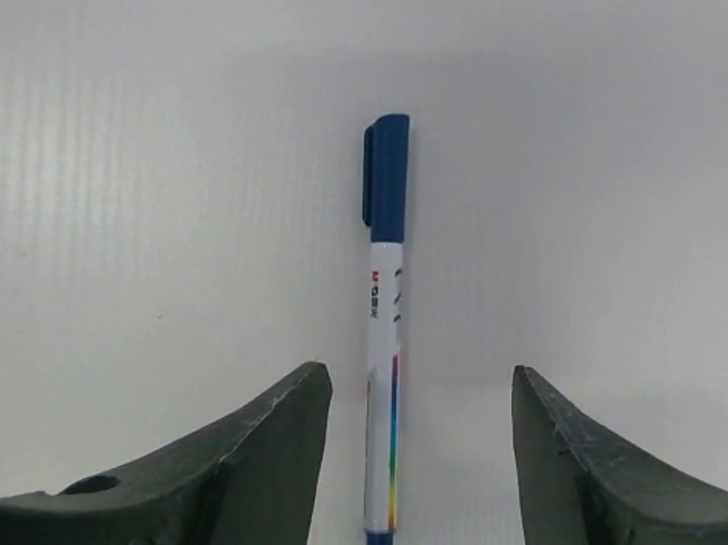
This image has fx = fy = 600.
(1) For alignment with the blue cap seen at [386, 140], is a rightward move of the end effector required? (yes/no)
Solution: No
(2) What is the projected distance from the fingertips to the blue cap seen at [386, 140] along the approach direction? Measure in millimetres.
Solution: 83
